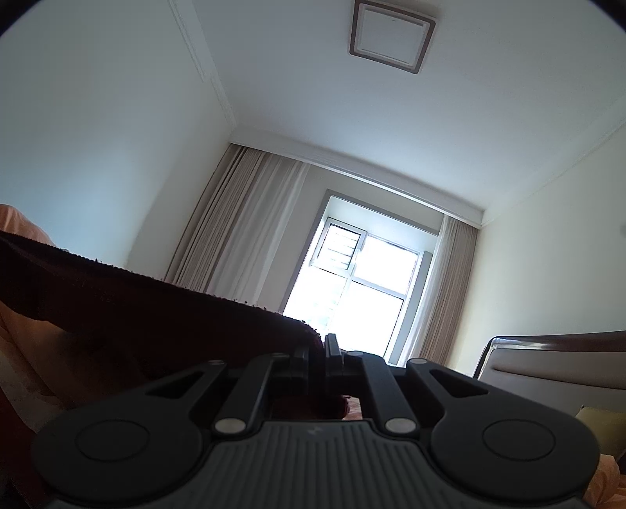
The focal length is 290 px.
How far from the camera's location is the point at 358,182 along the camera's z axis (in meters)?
3.401

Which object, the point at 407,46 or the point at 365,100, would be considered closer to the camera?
the point at 407,46

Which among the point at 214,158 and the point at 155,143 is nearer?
the point at 155,143

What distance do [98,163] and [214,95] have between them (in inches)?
60.85

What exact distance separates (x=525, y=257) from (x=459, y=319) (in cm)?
118.7

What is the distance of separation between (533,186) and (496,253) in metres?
0.788

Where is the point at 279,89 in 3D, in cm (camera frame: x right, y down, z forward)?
(-35.7, -175.3, 241.0)

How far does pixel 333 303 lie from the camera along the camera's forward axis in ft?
12.071

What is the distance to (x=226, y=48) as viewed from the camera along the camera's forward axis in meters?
1.939

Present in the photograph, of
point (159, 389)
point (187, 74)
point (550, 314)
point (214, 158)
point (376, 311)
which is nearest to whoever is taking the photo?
point (159, 389)

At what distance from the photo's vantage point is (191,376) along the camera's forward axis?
80mm

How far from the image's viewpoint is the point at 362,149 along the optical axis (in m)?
2.941

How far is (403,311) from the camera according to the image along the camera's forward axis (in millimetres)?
3579

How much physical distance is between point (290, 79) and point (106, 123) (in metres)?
1.623

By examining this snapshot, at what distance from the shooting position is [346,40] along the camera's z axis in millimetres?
1618

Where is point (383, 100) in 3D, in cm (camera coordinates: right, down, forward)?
(57.2, -146.3, 214.9)

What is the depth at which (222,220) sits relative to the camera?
3.208 metres

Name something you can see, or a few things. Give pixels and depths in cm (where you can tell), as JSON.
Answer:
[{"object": "square ceiling light", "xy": [391, 35], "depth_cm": 144.1}, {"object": "headboard", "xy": [555, 360], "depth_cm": 109.3}, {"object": "window", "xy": [360, 282]}]
